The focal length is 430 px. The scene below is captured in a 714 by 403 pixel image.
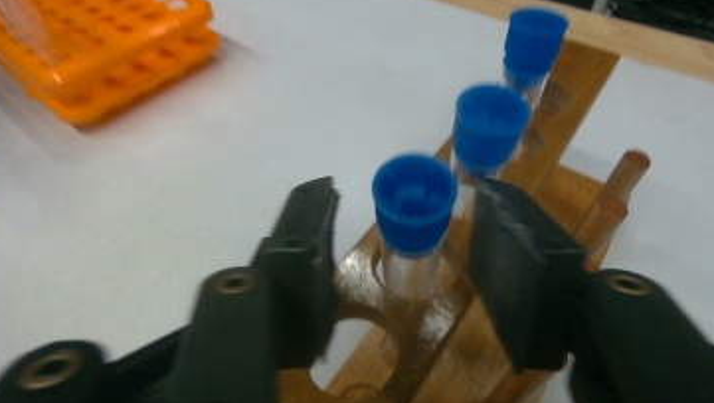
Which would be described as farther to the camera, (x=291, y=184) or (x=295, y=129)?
(x=295, y=129)

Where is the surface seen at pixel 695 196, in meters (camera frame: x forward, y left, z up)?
(0.233, -0.186, 0.003)

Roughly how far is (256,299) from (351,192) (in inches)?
7.11

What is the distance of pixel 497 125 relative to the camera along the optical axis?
0.313 feet

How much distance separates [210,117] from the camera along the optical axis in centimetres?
29.5

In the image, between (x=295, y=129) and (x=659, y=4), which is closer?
(x=295, y=129)

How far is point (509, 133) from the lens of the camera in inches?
3.64

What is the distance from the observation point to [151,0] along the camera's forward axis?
31.0 cm

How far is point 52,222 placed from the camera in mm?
243

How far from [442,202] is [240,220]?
0.608ft

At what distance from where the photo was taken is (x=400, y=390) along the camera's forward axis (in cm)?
9.7

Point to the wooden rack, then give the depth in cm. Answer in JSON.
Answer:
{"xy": [408, 370], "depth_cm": 10.0}

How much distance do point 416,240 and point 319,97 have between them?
0.825ft

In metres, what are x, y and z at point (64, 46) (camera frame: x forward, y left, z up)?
(0.273, 0.188, 0.100)

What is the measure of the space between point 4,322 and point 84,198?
76 mm

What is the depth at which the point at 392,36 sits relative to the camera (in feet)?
1.151

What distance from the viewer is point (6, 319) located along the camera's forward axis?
0.206 meters

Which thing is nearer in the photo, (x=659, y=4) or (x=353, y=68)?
(x=353, y=68)
